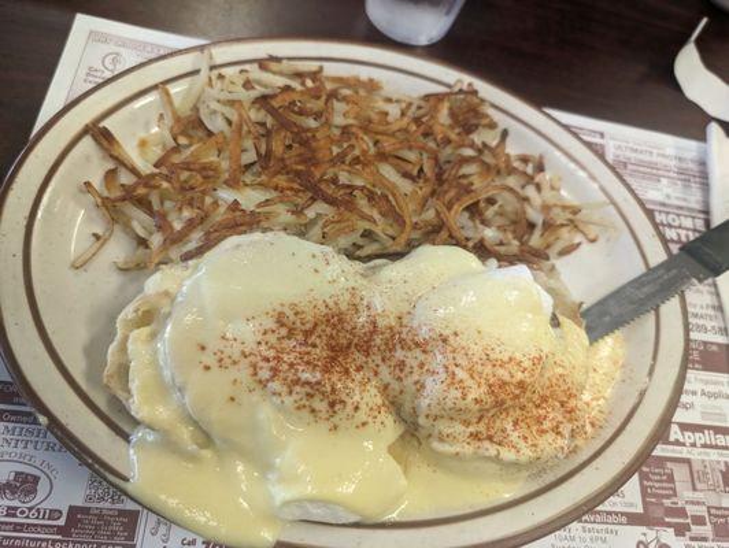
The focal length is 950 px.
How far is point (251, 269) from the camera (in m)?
0.335
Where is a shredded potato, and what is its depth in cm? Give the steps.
Pixel: (332, 173)
Endpoints: (110, 156), (591, 210)
Apparent size = sqrt((591 - 110)^2 + (210 - 156)^2) = 484 px
Actual size ≈ 20.5 cm
Depth = focal length * actual size / apparent size = 950 * 20.5 / 484 = 40.2 cm
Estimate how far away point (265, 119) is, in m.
0.406
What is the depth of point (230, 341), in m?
0.323
